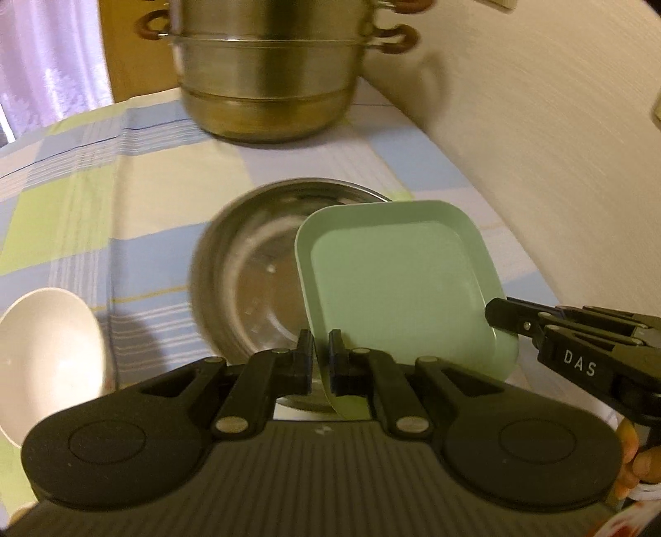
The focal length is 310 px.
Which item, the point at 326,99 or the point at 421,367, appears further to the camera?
the point at 326,99

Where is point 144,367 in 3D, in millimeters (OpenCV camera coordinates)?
(-140, 83, 205)

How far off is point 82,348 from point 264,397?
7.92 inches

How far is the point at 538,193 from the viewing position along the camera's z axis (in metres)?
0.311

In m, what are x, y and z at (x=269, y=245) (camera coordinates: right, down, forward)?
(-0.047, -0.014, 0.277)

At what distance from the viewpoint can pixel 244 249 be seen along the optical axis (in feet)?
0.867

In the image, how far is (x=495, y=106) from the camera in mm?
329

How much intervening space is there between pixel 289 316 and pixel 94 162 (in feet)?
1.147

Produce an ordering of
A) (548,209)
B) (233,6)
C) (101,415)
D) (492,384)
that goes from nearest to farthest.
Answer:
(101,415) → (492,384) → (233,6) → (548,209)

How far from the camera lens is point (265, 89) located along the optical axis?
0.982 feet

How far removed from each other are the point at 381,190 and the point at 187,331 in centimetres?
26.2

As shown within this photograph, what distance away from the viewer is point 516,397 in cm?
6.2

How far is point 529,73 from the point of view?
25.9 centimetres

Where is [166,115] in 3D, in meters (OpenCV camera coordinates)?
(-0.243, -0.229, 0.398)

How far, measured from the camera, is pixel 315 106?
340mm

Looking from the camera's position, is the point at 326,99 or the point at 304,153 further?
the point at 304,153

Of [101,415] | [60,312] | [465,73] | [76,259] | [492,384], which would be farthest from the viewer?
[465,73]

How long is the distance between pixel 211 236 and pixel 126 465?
21.9 centimetres

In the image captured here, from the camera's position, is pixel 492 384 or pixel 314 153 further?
pixel 314 153

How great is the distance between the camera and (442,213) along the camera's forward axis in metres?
0.218

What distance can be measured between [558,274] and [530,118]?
0.648 feet

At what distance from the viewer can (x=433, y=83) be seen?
1.368 feet

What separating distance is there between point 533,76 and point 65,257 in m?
0.571
